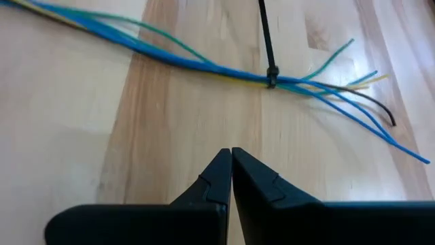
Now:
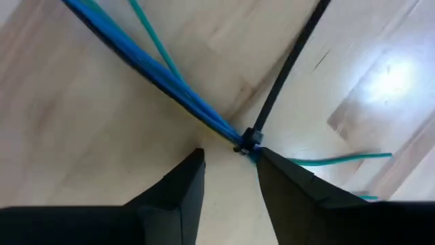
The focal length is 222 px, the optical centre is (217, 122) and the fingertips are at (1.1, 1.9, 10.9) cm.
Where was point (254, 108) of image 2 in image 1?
[262, 57]
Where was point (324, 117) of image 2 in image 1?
[305, 46]
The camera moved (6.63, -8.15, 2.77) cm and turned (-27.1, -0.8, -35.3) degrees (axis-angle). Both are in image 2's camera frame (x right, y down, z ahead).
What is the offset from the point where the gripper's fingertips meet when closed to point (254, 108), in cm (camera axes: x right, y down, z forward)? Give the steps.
In image 1: (262, 57)
Lens distortion: small
With the camera's turn undone = (262, 57) rotated by (27.1, 0.8, 35.3) degrees = (351, -23)
Parallax in y = -23 − 108 = -131 px
Pixels from centre = -23 − 122 = -145 px
Depth = (focal length × move down − pixels from centre × move ahead) / parallax = (222 × (-8.15) − (-145) × 2.77) / (-131) = (-1809.3 − (-401.65)) / (-131) = -1407.65 / (-131) = 10.7 cm
Right of the camera = (x − centre x) × depth / focal length = (254 − 217) × 10.7 / 222 = 1.8 cm
Down from the camera = (y − centre y) × depth / focal length = (108 − 122) × 10.7 / 222 = -0.7 cm
From the fingertips = (right, down, depth) − fingertips = (1.8, -0.7, 10.7) − (1.1, 1.9, 10.9) = (0.7, -2.6, -0.2) cm
Between the fingers? no
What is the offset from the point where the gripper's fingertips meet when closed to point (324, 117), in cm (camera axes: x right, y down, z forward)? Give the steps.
In image 1: (305, 46)
Lens distortion: small
With the camera's turn undone = (305, 46) rotated by (27.1, 0.8, 35.3) degrees = (403, -2)
Parallax in y = -2 − 117 = -119 px
Pixels from centre = -2 − 122 = -124 px
Depth = (focal length × move down − pixels from centre × move ahead) / parallax = (222 × (-8.15) − (-124) × 2.77) / (-119) = (-1809.3 − (-343.48)) / (-119) = -1465.82 / (-119) = 12.3 cm
Right of the camera = (x − centre x) × depth / focal length = (324 − 217) × 12.3 / 222 = 5.9 cm
Down from the camera = (y − centre y) × depth / focal length = (117 − 122) × 12.3 / 222 = -0.3 cm
From the fingertips = (right, down, depth) − fingertips = (5.9, -0.3, 12.3) − (1.1, 1.9, 10.9) = (4.8, -2.2, 1.4) cm
Between the fingers? no
